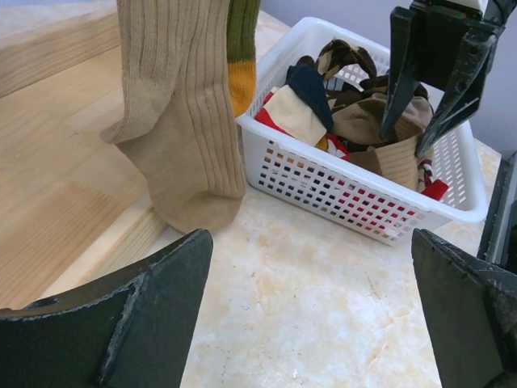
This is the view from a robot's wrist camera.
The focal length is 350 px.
Prompt: For alignment with the tan sock @ x=174, y=135, what lateral step should the arm take? Answer in cm.
Response: 8.5 centimetres left, approximately.

Prompt: Fingertips to the white slotted basket @ x=296, y=173: how far? Answer in cm.
Response: approx 19.5 centimetres

